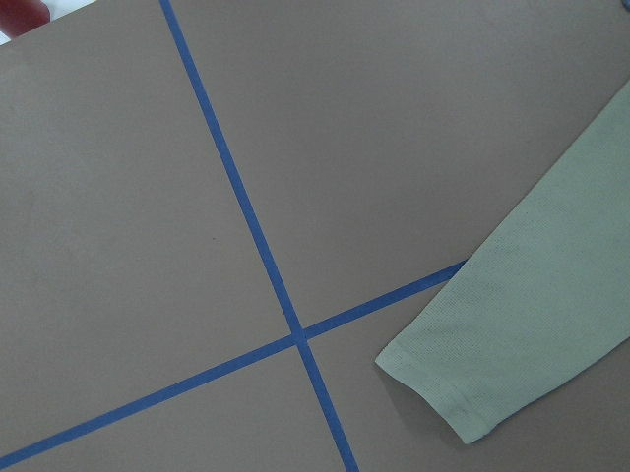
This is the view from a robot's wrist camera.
i need the depth for pixel (91, 332)
Reply in plain English.
Answer: The camera is 41.5 cm from pixel (91, 332).
i need the depth for pixel (402, 41)
Reply in plain English.
Answer: The camera is 43.5 cm from pixel (402, 41).
i need the depth for pixel (607, 317)
Reply in plain English.
Answer: The camera is 37.8 cm from pixel (607, 317).
i need the depth for pixel (76, 218)
Reply in plain English.
Answer: The camera is 43.4 cm from pixel (76, 218).
i need the depth for pixel (370, 44)
Reply in plain English.
Answer: The camera is 43.7 cm from pixel (370, 44).
i need the depth for pixel (453, 385)
Reply in plain English.
Answer: The camera is 37.0 cm from pixel (453, 385).
distance pixel (430, 328) and pixel (402, 41)
Reply in plain English.
Answer: About 26.8 cm apart.
